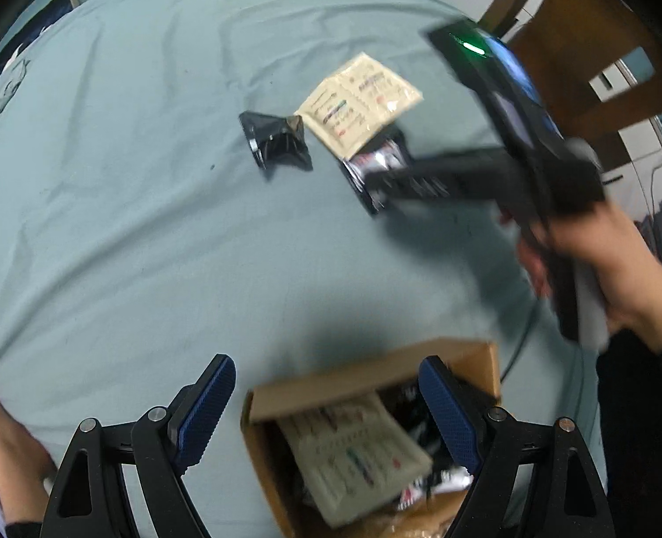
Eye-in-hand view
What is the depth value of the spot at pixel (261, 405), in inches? 5.6
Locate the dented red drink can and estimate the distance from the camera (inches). can't see any dented red drink can
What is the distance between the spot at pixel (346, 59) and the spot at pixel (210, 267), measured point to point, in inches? 10.9
